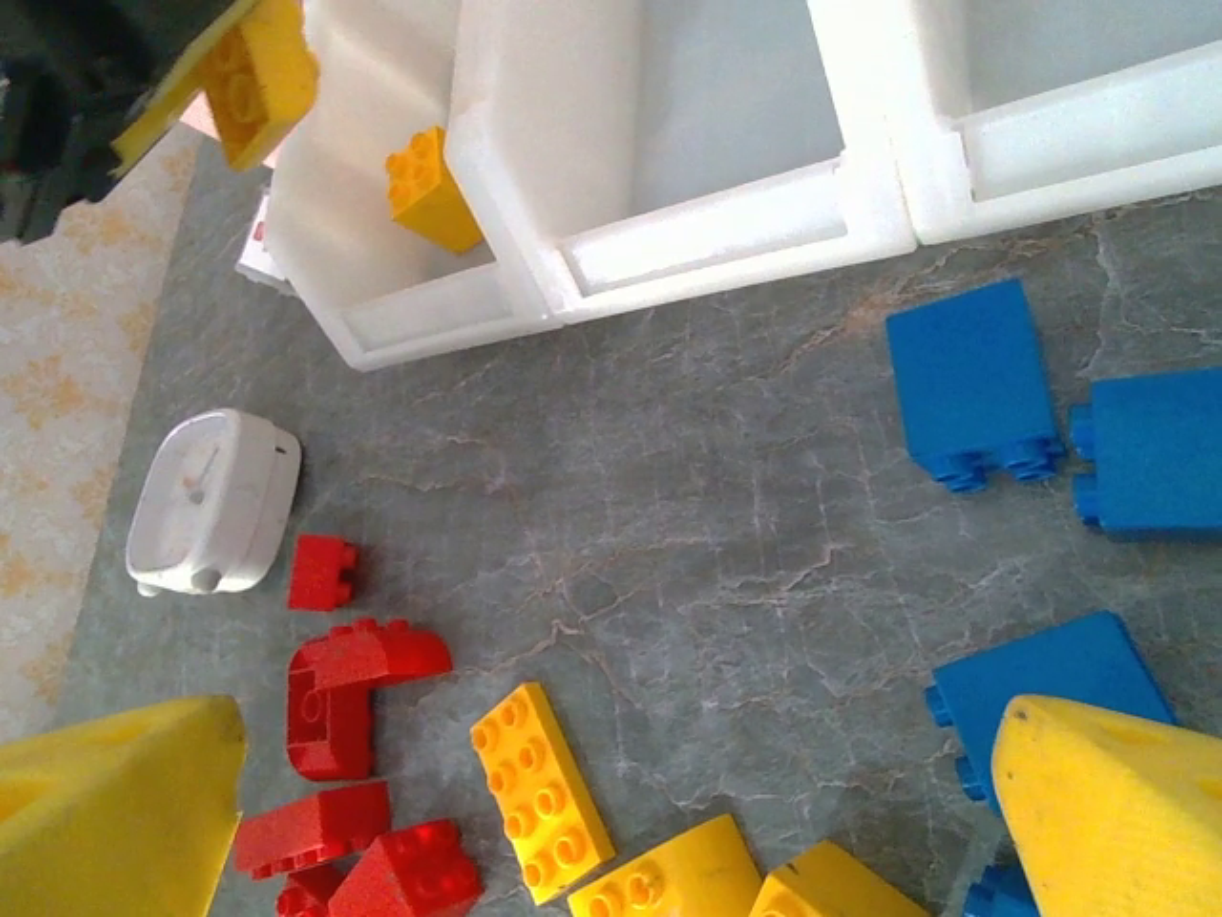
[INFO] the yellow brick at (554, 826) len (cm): 6.1
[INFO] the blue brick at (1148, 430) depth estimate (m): 0.152
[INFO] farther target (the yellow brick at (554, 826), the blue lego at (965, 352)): yellow brick
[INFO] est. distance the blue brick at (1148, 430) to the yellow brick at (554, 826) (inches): 8.0
